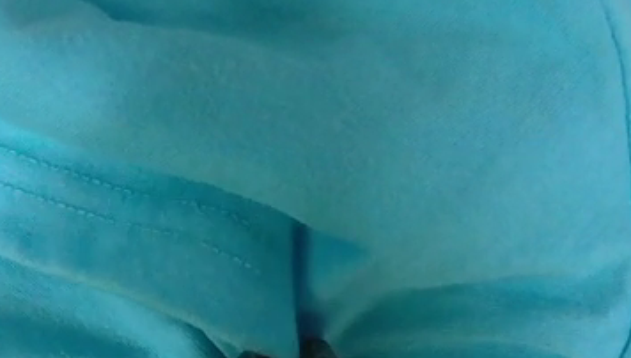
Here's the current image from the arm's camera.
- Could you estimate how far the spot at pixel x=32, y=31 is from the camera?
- Roughly 129 millimeters from the viewpoint.
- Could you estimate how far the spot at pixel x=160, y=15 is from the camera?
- Roughly 146 millimeters from the viewpoint.
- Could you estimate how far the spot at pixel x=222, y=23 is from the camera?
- Roughly 146 millimeters from the viewpoint.
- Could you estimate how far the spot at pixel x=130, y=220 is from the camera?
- Roughly 139 millimeters from the viewpoint.
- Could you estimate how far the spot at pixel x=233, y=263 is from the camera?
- Roughly 139 millimeters from the viewpoint.
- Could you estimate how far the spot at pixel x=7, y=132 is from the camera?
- Roughly 135 millimeters from the viewpoint.
